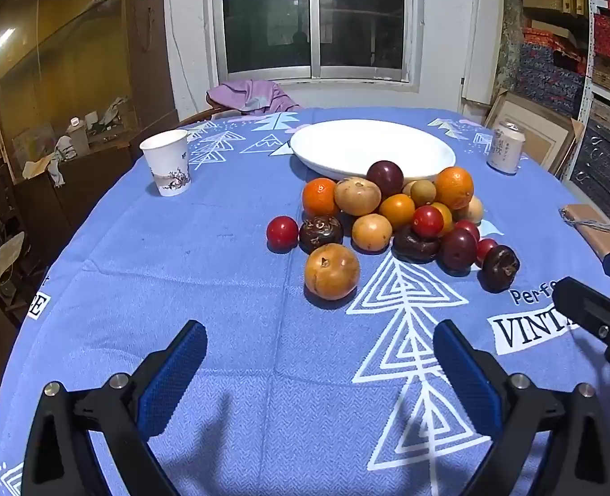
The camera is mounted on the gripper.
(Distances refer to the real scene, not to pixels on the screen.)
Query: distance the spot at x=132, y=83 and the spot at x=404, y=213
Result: Looks like 1.243 meters.
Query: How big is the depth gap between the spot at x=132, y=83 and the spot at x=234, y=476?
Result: 0.744 meters, approximately.
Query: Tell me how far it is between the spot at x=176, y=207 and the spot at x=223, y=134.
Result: Somewhere around 0.294 meters.
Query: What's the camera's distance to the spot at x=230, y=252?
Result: Maybe 0.272 meters.
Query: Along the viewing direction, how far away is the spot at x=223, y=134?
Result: About 0.563 meters.
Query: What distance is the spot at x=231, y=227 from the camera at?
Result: Close to 0.304 meters.
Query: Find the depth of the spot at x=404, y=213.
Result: Maybe 0.263 meters.
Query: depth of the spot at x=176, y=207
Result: Around 0.345 meters.
